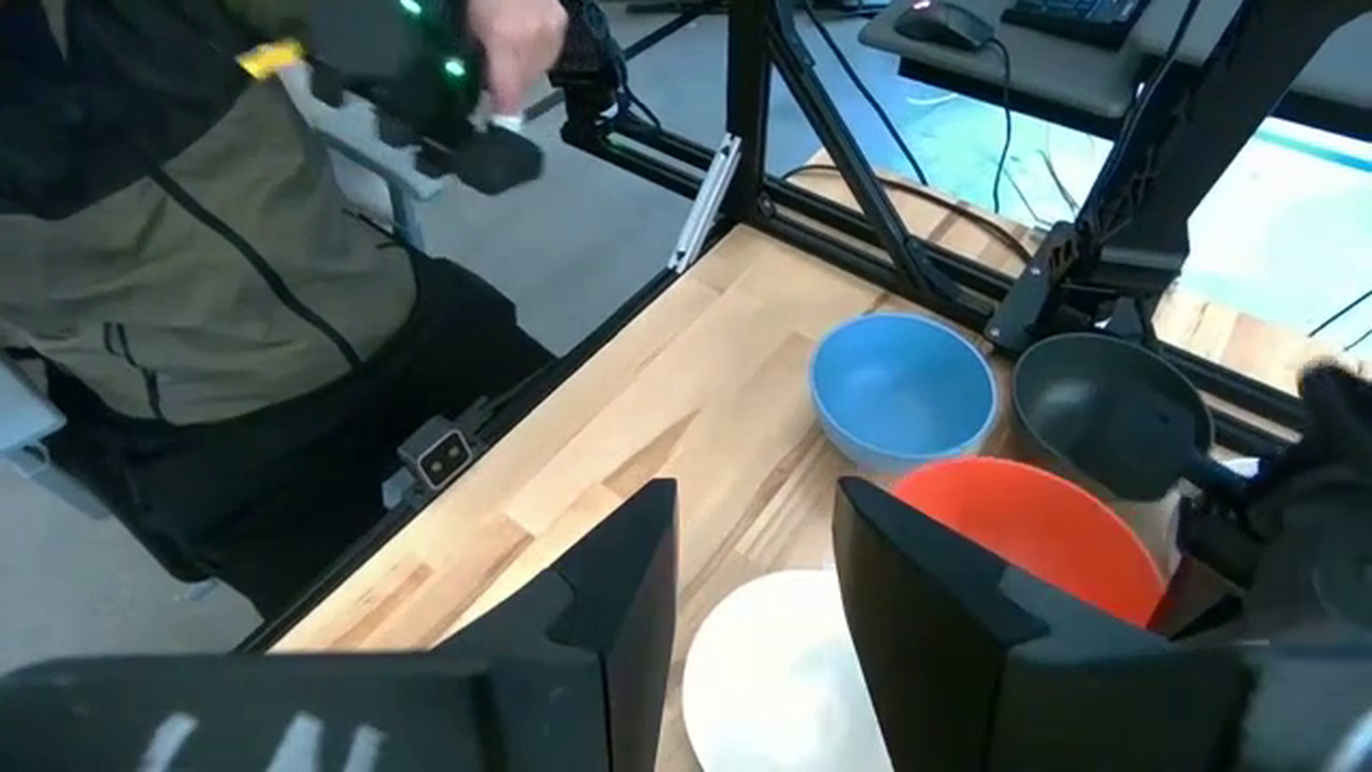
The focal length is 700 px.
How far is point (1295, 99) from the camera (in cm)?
73.1
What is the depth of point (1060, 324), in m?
0.636
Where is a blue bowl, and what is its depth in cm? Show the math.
Location: (903, 382)
Opposite edges: (820, 414), (986, 363)
Span in pixels = sqrt((986 - 820)^2 + (414 - 363)^2) = 174 px
Physical span ≈ 14.3 cm
Distance from the camera = focal length * physical span / span in pixels = 700 * 14.3 / 174 = 57.5 cm
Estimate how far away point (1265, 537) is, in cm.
28.3
